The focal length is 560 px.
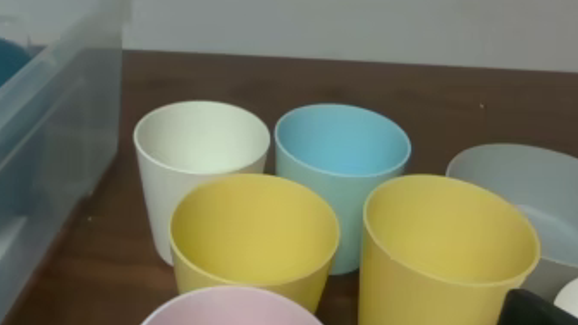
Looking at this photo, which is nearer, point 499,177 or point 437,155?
point 499,177

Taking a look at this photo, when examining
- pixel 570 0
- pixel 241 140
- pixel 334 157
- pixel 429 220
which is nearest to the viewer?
pixel 429 220

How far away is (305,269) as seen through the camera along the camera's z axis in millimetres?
284

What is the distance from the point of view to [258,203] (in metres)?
0.285

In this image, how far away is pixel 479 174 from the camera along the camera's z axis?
0.402 metres

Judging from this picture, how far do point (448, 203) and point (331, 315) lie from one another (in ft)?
0.294

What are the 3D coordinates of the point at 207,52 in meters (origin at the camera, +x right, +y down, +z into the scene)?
(-0.091, -0.121, 0.604)

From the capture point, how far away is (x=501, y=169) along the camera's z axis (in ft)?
1.333

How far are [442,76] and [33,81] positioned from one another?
46.2cm

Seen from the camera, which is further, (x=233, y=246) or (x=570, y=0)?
(x=570, y=0)

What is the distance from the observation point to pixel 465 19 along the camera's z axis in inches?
23.43

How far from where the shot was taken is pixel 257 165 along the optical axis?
301 millimetres

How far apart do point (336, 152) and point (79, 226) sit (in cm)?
17.6

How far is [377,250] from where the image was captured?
25.4 centimetres

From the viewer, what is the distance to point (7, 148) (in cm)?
22.2

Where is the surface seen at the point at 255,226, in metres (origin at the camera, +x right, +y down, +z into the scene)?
(-0.018, 0.032, 0.291)

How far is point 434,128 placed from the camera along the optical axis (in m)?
0.510

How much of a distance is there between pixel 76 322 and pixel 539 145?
0.397 m

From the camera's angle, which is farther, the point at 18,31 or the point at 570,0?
the point at 570,0

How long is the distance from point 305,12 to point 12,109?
415 mm

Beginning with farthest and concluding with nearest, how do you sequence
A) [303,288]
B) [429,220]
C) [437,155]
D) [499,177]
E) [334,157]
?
[437,155]
[499,177]
[334,157]
[429,220]
[303,288]

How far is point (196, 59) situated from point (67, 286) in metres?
0.332

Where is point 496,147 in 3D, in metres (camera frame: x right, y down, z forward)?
(0.140, -0.011, 0.400)
